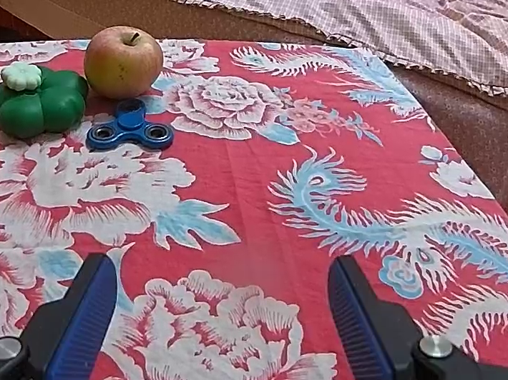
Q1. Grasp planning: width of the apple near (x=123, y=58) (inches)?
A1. About 2.8 in, judging by the image.

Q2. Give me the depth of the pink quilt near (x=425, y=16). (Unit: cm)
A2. The depth is 81.2 cm.

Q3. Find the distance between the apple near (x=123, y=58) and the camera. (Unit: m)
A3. Roughly 0.368 m from the viewpoint.

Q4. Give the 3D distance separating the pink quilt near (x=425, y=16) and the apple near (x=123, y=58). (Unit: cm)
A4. About 69.4 cm, straight-line.

